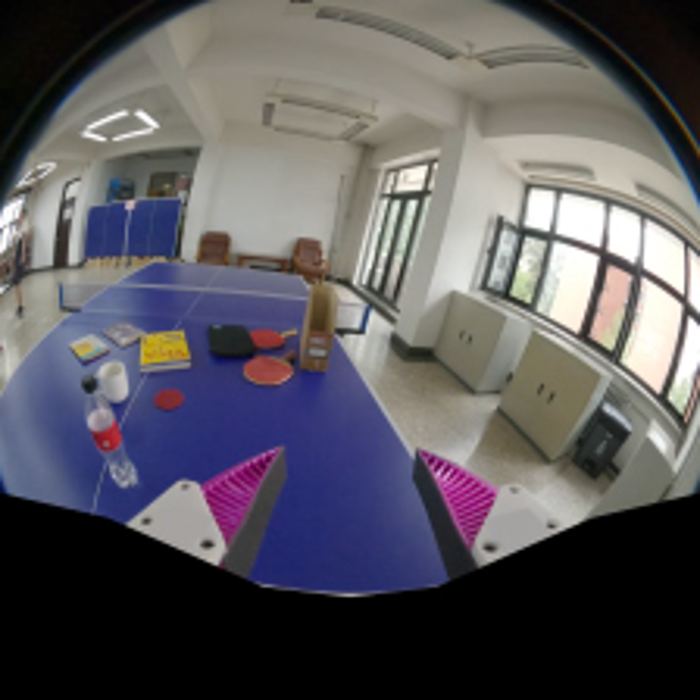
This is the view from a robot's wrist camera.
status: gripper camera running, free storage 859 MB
Question: please estimate depth for point (229, 276)
Use cm.
Answer: approximately 196 cm

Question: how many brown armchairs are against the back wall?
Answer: there are two brown armchairs.

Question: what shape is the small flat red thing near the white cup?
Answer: round, like a disc

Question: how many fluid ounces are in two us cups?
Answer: two us cups is 16 fluid ounces.

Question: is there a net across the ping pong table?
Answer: yes, there is

Question: What's the distance from my viewpoint to point (214, 204) in cm?
Answer: approximately 498 cm

Question: Along the viewing direction, how far away is the blue table at (314, 439) in cm?
Answer: approximately 64 cm

Question: How far off is point (364, 295) from whoever took this picture in cm?
Answer: approximately 569 cm

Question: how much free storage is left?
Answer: 859 MB

